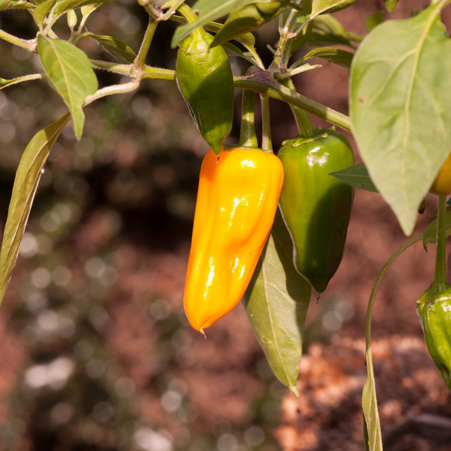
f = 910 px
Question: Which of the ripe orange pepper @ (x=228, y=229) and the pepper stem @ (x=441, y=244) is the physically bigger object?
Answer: ripe orange pepper

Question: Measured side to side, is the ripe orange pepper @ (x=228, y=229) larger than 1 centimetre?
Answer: Yes.

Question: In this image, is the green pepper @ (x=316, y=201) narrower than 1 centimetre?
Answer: No.

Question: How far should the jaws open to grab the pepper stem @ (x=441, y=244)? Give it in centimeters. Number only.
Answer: 0.3

